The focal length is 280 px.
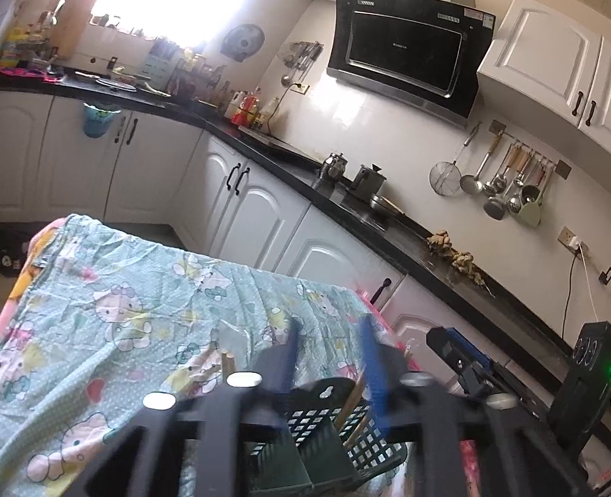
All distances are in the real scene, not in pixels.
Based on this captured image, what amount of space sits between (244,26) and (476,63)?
1505 mm

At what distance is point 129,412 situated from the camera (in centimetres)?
22.6

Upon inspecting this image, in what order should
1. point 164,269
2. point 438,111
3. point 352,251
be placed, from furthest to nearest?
point 438,111
point 352,251
point 164,269

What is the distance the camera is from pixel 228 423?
64mm

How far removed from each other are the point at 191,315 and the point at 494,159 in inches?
50.93

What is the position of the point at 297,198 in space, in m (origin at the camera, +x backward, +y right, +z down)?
(-0.970, -0.028, -0.174)

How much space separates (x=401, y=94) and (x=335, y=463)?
1463 millimetres

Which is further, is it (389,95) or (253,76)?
(253,76)

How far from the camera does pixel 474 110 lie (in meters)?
1.020

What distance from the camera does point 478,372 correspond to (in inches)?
5.85

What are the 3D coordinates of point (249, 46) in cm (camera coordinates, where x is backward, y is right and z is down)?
(-160.6, -42.0, -142.1)

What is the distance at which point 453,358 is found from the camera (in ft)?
0.575

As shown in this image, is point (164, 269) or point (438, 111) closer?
point (164, 269)

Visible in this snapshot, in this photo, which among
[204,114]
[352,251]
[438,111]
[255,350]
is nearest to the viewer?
[255,350]

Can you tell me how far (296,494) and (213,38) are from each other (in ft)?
6.959

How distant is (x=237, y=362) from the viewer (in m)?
0.376

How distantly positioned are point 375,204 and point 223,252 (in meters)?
0.680

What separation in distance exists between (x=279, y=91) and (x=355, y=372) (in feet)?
6.046

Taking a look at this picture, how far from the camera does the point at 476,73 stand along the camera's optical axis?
804 mm

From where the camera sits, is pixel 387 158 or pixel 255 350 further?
pixel 387 158

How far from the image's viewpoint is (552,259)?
0.870 m

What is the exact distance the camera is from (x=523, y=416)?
0.181 feet

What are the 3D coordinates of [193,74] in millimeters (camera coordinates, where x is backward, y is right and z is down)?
(-1451, -729, -1101)
